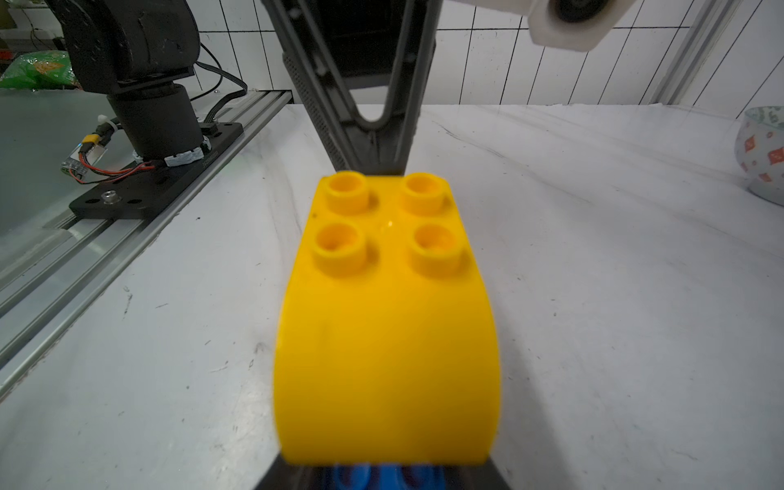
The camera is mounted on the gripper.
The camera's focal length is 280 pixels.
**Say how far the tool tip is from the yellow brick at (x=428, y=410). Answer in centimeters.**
5.9

